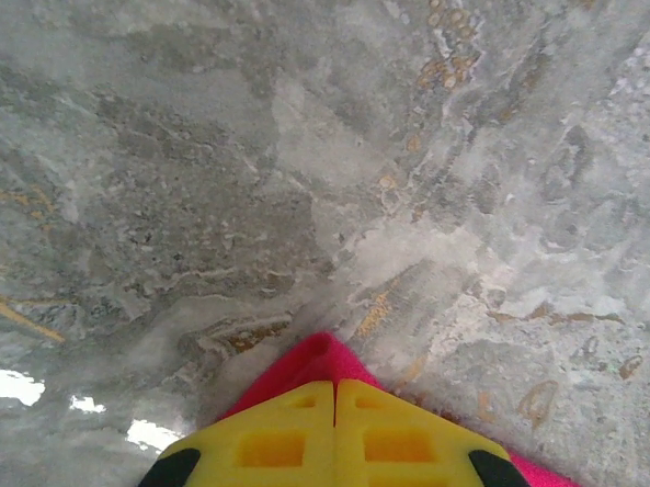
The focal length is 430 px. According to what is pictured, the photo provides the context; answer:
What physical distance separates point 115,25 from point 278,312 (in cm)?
6.0

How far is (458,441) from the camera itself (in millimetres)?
65

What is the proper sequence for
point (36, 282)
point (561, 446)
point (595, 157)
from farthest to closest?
1. point (561, 446)
2. point (595, 157)
3. point (36, 282)

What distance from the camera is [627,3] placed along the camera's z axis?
9.3cm

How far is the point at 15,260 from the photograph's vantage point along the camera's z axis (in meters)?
0.075

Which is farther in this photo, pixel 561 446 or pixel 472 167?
pixel 561 446

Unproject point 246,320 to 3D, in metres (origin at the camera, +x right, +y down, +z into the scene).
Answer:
(-0.017, 0.016, 0.091)

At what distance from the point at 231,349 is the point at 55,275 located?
3.6 cm

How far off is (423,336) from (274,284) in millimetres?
40

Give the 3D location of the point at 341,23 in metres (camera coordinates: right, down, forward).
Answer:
(0.003, -0.040, 0.078)

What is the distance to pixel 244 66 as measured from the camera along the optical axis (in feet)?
0.248

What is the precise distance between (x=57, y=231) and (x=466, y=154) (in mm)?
82

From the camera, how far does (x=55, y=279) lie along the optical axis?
0.255ft

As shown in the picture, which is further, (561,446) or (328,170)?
(561,446)

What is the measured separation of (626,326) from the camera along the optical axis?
125mm

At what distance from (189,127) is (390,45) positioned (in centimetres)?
4.1

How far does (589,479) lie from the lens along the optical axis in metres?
0.144

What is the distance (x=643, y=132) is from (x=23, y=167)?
0.134 metres

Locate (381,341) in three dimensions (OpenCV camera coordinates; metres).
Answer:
(0.014, 0.023, 0.102)

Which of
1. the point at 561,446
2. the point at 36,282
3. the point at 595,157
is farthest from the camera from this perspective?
the point at 561,446

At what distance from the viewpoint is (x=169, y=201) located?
0.079m

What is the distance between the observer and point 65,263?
77mm

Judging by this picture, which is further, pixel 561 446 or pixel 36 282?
pixel 561 446
